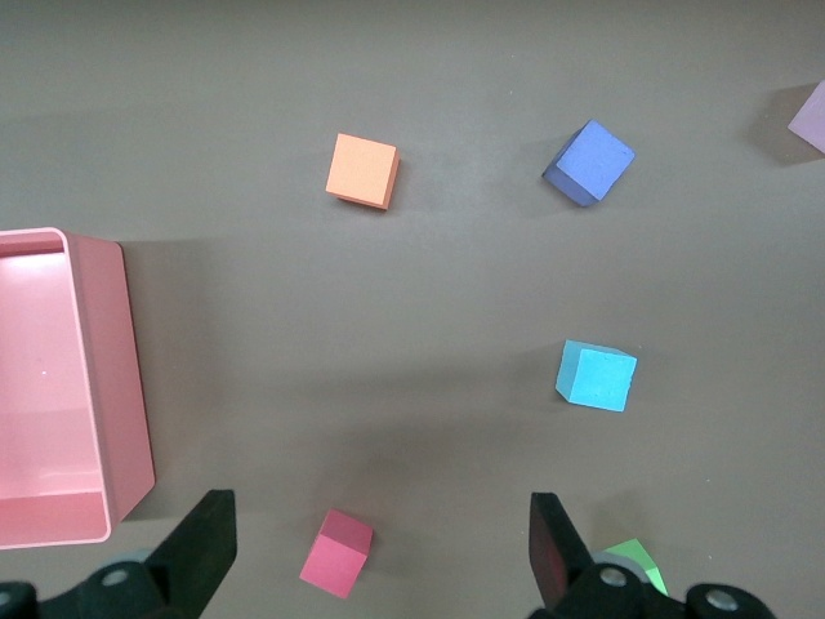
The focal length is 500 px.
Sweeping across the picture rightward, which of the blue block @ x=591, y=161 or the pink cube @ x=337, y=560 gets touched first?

the pink cube

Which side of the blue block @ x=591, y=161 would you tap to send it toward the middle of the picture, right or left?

right

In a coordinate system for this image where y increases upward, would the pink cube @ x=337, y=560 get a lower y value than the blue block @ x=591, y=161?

yes

